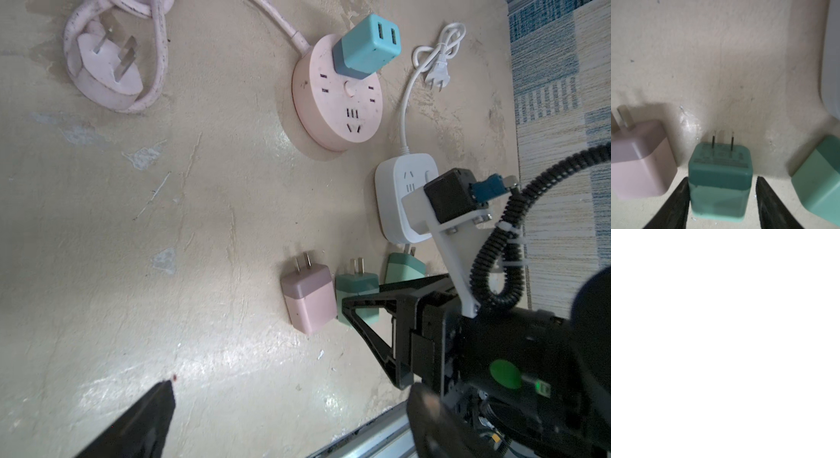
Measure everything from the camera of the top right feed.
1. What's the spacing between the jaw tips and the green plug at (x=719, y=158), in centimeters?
about 2.4 cm
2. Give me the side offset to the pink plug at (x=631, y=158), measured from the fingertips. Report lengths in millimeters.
left: 54 mm
